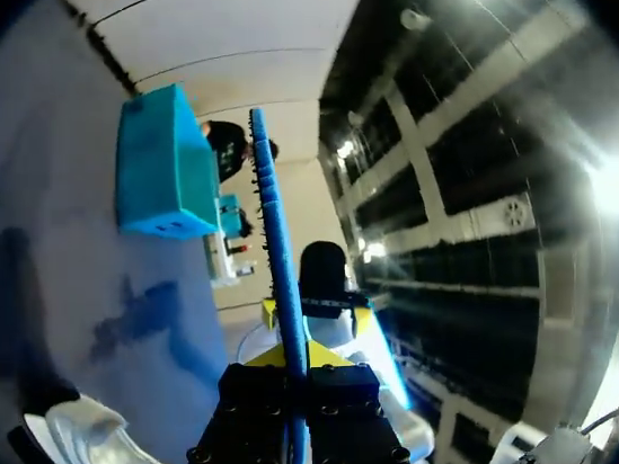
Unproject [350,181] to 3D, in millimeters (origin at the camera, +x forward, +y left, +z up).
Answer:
(5875, -1023, 1270)

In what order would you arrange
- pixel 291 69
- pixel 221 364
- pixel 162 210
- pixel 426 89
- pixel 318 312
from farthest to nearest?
1. pixel 426 89
2. pixel 291 69
3. pixel 221 364
4. pixel 162 210
5. pixel 318 312

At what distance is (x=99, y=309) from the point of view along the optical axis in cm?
23.9

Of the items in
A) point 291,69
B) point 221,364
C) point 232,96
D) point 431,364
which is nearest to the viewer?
point 221,364

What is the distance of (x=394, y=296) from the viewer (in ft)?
16.708

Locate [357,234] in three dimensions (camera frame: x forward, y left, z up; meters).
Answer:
(5.861, -1.206, -0.063)

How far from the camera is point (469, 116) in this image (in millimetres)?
2717

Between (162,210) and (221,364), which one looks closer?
(162,210)

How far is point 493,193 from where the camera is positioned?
269.1 cm

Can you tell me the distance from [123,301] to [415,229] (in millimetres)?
4651

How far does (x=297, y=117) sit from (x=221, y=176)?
1.228 meters

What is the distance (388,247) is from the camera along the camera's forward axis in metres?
5.086

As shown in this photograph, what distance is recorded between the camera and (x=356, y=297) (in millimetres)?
319

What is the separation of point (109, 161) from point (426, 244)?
459.7 cm

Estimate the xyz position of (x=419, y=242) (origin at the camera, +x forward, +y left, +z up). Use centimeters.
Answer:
(426.5, -213.6, -17.8)

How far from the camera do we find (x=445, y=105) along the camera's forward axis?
302.1 cm

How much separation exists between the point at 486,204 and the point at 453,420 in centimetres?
452.1

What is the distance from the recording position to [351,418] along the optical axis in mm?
55

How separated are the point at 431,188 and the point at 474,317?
7.812 feet

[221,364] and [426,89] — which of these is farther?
[426,89]

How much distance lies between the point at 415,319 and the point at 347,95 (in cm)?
515.2

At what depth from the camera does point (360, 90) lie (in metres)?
4.612

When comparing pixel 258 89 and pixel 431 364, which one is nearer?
pixel 258 89
